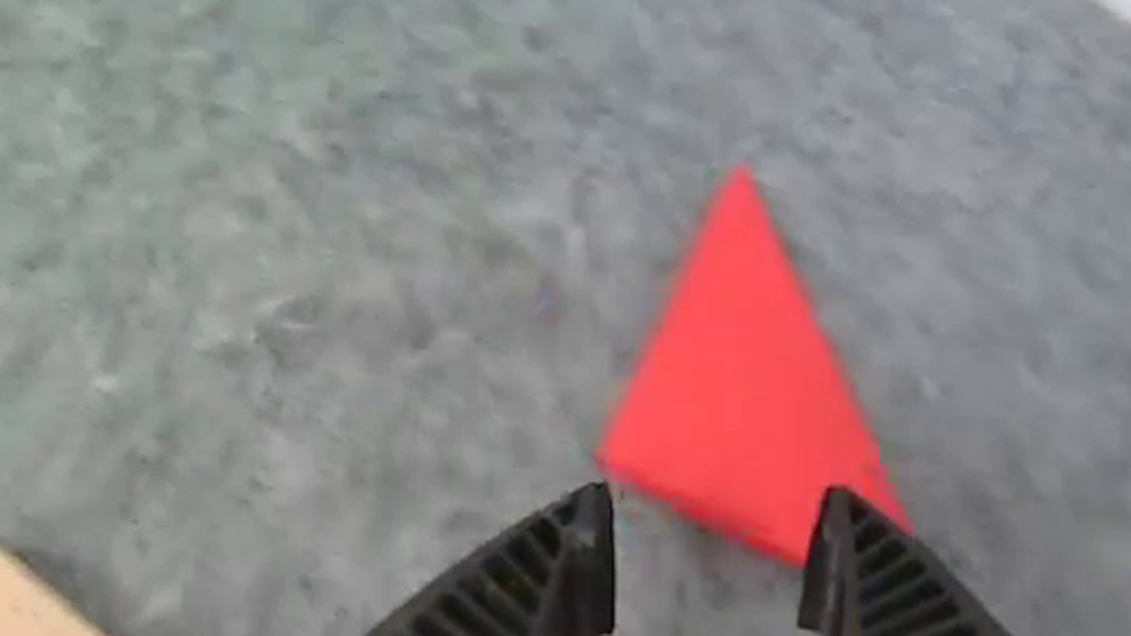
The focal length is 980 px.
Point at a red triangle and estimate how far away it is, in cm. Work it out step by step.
Position in the image: (738, 373)
Endpoints: (600, 454), (831, 346)
Span in pixels = sqrt((831 - 600)^2 + (454 - 346)^2) = 255 px
Physical span: about 5.2 cm
Depth = focal length * physical span / span in pixels = 980 * 5.2 / 255 = 20.0 cm
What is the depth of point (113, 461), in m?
0.167
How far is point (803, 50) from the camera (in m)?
0.225
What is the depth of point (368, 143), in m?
0.196
